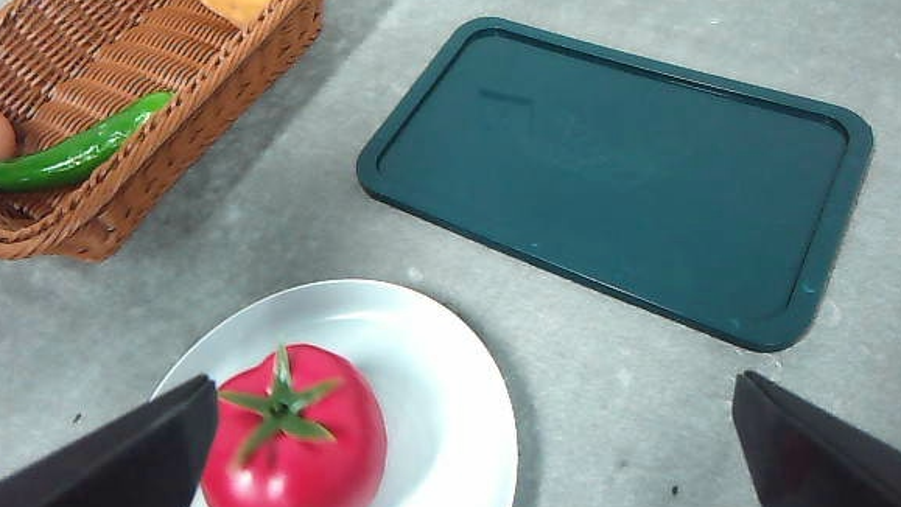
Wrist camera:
Suppose the picture is shown in a mirror. Does the long green chili pepper at 66,164 then appear on the right?
Answer:
yes
Cutting a taut straight cable from the camera to each object, which object, the tomato at 297,451 or the long green chili pepper at 66,164, gets the longer cable?
Answer:
the long green chili pepper
Which way could the long green chili pepper at 66,164 slide in the image and risk hitting the tomato at 297,451, right or left?
Answer:
right
